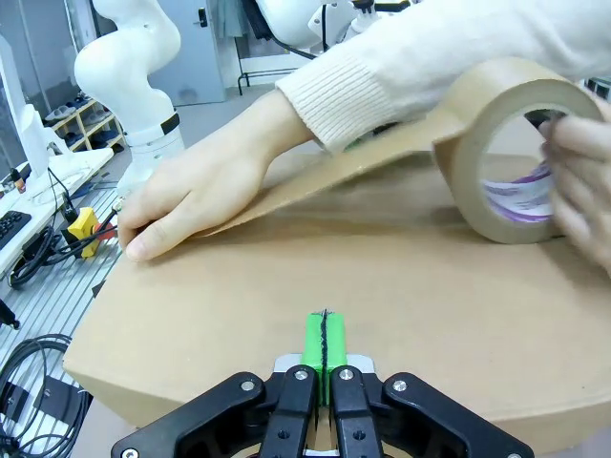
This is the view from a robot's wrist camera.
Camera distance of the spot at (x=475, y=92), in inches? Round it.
6
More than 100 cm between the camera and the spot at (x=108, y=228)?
no
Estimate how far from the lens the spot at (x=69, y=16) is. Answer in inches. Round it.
84
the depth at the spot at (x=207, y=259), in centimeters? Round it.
22
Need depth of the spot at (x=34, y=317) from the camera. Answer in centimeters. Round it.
52
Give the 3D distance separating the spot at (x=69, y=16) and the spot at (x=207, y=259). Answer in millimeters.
3467
